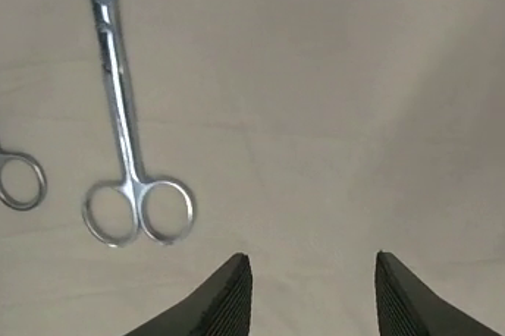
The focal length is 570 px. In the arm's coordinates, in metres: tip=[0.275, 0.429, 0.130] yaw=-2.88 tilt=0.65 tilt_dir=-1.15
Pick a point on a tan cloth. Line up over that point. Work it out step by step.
Tan cloth: at (470, 129)
Spot straight below the gripper: (343, 181)
Gap right in the picture: about 0.054 m
Gap up in the picture: about 0.023 m
Picture right, in the arm's axes = (cos(yaw), sin(yaw)) = (cos(-2.88), sin(-2.88)) = (-0.966, -0.259)
Picture up, in the arm's axes = (-sin(yaw), cos(yaw)) = (0.259, -0.966)
Move = gap right * picture right + gap up * picture up = 0.054 * (-0.966, -0.259) + 0.023 * (0.259, -0.966) = (-0.046, -0.036) m
New position = tip + move = (0.275, 0.429) + (-0.046, -0.036) = (0.229, 0.393) m
Distance to move = sqrt((-0.046)^2 + (-0.036)^2) = 0.058 m
Lined up to begin with (within 0.02 m)? 0.058 >= 0.02, so no
